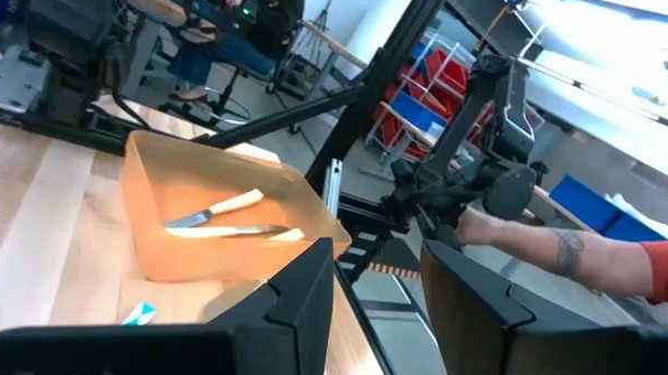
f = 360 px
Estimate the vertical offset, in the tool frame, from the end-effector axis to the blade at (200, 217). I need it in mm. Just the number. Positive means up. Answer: -126
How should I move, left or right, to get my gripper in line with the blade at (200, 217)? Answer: left
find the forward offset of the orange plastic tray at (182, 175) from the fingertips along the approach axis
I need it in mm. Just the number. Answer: 359
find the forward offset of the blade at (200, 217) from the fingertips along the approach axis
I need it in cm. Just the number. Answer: 30.7
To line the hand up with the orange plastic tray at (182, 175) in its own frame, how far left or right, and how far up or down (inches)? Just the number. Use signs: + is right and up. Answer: [-9.0, -3.4]
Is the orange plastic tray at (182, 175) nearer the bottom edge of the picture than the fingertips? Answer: no
